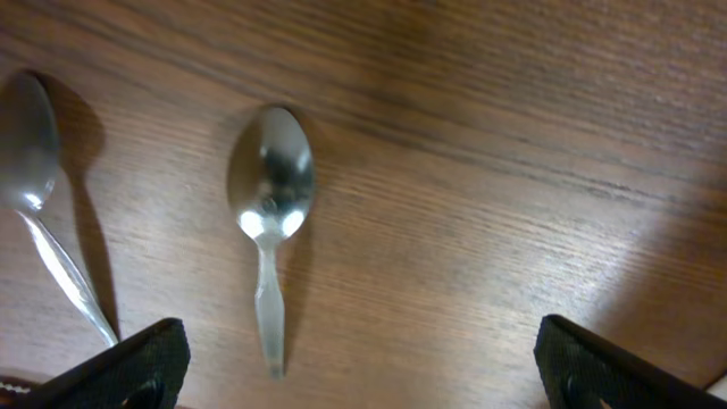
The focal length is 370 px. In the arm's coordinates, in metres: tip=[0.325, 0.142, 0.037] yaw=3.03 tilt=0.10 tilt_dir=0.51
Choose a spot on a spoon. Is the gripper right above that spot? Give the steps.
Spoon: at (28, 132)
Going straight down, the gripper lands at: (373, 234)
Error right in the image ~ -0.107 m
Error up in the image ~ 0.039 m
Image right, in the arm's axes = (cos(yaw), sin(yaw)) = (cos(3.03), sin(3.03)) = (-0.994, 0.111)
Image up, in the arm's axes = (-sin(yaw), cos(yaw)) = (-0.111, -0.994)
Move = error right * image right + error up * image up = -0.107 * (-0.994, 0.111) + 0.039 * (-0.111, -0.994) = (0.102, -0.051) m
Goal = tip + move = (0.325, 0.142) + (0.102, -0.051) = (0.427, 0.091) m
Length of the move = sqrt(0.102**2 + (-0.051)**2) = 0.114 m
Lined up (within 0.02 m)? 0.114 >= 0.02, so no
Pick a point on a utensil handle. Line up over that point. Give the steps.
Utensil handle: at (66, 274)
Going straight down, the gripper lands at: (373, 234)
Error right in the image ~ -0.120 m
Error up in the image ~ -0.021 m
Image right, in the arm's axes = (cos(yaw), sin(yaw)) = (cos(3.03), sin(3.03)) = (-0.994, 0.111)
Image up, in the arm's axes = (-sin(yaw), cos(yaw)) = (-0.111, -0.994)
Move = error right * image right + error up * image up = -0.120 * (-0.994, 0.111) + (-0.021) * (-0.111, -0.994) = (0.122, 0.008) m
Goal = tip + move = (0.325, 0.142) + (0.122, 0.008) = (0.447, 0.150) m
Length of the move = sqrt(0.122**2 + 0.008**2) = 0.122 m
Lined up already (within 0.02 m)? 0.122 >= 0.02, so no
